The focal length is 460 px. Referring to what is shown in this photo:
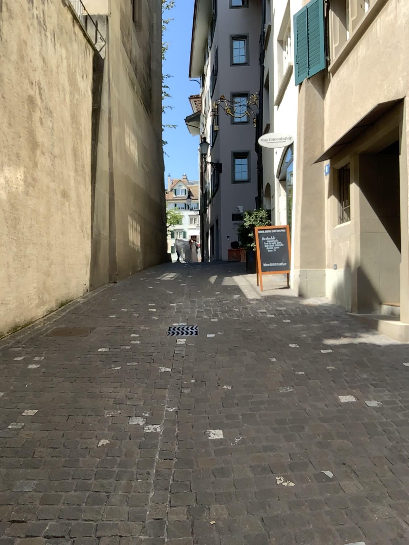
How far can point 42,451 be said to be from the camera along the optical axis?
2.62 metres

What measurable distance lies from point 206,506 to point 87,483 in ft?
2.05

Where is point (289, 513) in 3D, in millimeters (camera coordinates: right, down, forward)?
(383, 1100, 2082)

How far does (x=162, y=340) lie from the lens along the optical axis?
488cm

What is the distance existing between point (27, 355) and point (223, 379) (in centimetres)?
191

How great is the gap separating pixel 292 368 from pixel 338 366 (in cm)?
40

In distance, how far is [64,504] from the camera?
7.05 feet

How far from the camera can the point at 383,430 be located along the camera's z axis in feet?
9.21

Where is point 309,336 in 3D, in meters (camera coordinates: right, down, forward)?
(1.10, 0.70, 4.89)

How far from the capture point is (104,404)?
3262mm

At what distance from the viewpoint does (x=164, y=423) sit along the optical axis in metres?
2.99

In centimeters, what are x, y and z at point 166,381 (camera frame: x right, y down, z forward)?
(-32, 90, 375)

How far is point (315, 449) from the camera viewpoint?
8.57 feet

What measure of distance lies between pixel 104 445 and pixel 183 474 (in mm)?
554

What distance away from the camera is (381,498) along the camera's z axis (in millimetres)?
2160

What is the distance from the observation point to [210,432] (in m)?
2.87
